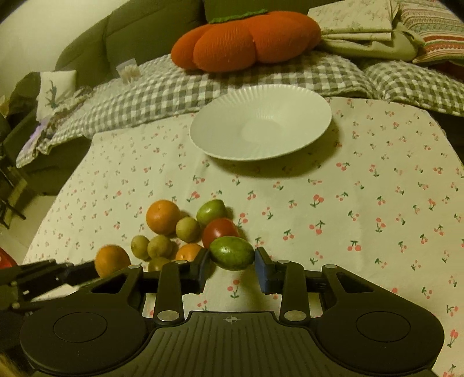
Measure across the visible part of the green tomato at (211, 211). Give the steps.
True size ≈ 3.5 cm
Opposite edges: (196, 219), (224, 205)
Size in pixels = √((224 − 196)² + (219 − 205)²) = 31 px
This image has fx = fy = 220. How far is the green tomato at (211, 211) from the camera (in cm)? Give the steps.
Distance from the camera = focal length × true size ÷ size in pixels = 220 × 3.5 ÷ 31 = 24.8 cm
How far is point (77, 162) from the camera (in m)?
0.644
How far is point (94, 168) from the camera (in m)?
0.413
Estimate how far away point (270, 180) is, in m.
0.263
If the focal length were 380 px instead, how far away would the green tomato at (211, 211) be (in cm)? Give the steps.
Distance from the camera = focal length × true size ÷ size in pixels = 380 × 3.5 ÷ 31 = 42.9 cm
